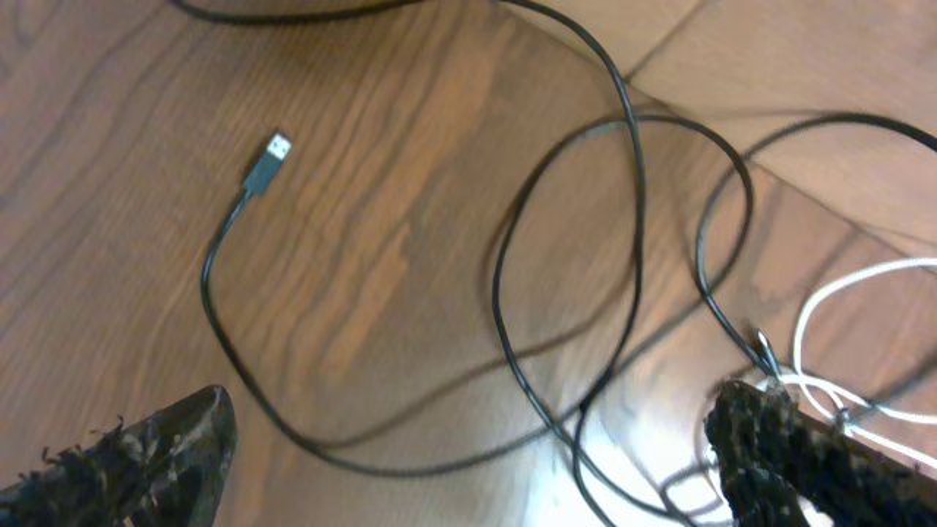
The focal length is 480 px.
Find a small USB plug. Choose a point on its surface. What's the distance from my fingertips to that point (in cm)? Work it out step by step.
Where the fingertips would meet: pixel (463, 435), depth ≈ 9.5 cm
Small USB plug: pixel (268, 166), depth ≈ 30.7 cm
Ahead = object depth − fingertip depth = 30.7 − 9.5 = 21.2 cm
Right of the fingertips ≈ -12.7 cm
Down from the fingertips ≈ -9.6 cm
Distance = √(ahead² + right² + down²) = √(21.2² + (-12.7)² + (-9.6)²) = 26.5 cm
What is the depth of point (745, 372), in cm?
31.8
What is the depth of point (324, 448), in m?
0.311
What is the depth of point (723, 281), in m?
0.318
